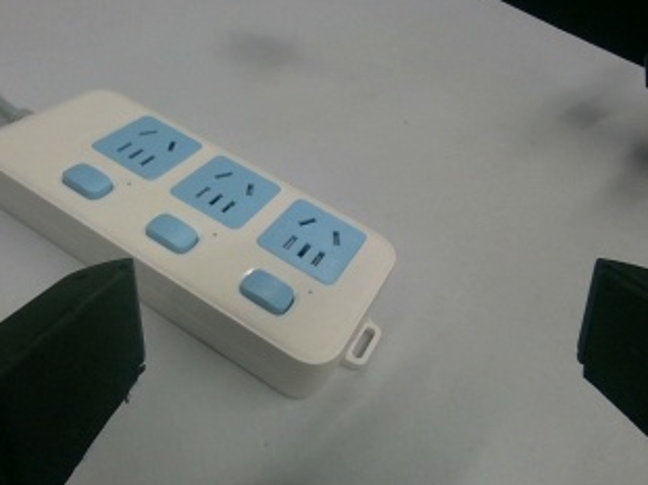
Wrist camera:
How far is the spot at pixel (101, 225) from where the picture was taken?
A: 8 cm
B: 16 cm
B
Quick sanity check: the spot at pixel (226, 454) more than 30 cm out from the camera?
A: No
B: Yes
A
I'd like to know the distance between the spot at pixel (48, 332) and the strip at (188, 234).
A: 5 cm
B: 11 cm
B
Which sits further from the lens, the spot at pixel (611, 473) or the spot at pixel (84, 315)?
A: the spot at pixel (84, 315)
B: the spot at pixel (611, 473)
B
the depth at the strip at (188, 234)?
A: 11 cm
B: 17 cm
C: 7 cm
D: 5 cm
B
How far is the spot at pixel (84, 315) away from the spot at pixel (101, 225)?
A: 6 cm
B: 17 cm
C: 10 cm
C
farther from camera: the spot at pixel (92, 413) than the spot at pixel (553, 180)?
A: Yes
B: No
B
